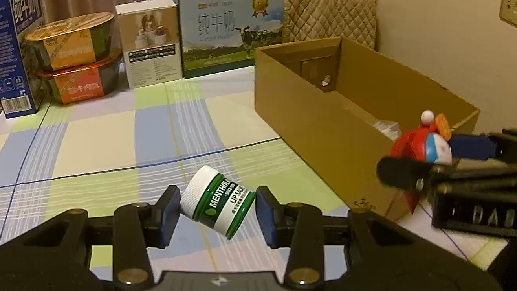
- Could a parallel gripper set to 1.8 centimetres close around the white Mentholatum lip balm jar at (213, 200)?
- no
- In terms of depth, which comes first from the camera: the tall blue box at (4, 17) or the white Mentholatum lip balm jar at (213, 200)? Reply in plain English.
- Looking at the tall blue box at (4, 17) and the white Mentholatum lip balm jar at (213, 200), what sits nearer the lens is the white Mentholatum lip balm jar.
